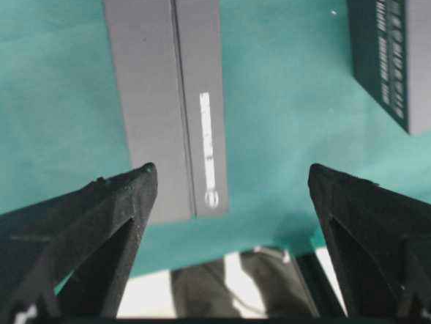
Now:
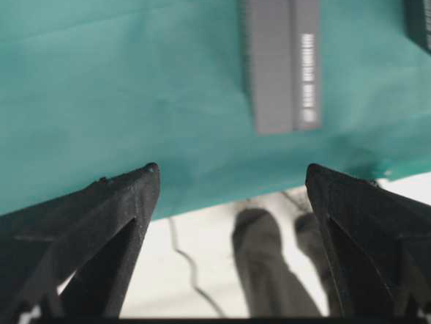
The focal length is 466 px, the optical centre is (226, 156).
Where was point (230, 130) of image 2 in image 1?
hidden
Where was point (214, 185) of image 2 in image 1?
hidden
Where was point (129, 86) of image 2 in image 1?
out of view
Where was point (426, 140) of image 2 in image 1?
hidden
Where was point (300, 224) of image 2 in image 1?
hidden
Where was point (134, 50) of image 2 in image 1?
out of view
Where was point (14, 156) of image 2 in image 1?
out of view
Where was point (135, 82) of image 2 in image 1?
out of view
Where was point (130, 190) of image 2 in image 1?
on the gripper
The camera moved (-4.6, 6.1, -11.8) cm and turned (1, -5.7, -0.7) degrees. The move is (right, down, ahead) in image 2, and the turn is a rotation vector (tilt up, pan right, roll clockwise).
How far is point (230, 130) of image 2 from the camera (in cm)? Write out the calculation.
Same point in image 1: hidden, so can't triangulate
Depth ≈ 49.4 cm
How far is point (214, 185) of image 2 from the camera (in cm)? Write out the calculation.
Same point in image 1: hidden, so can't triangulate
Depth ≈ 52.1 cm
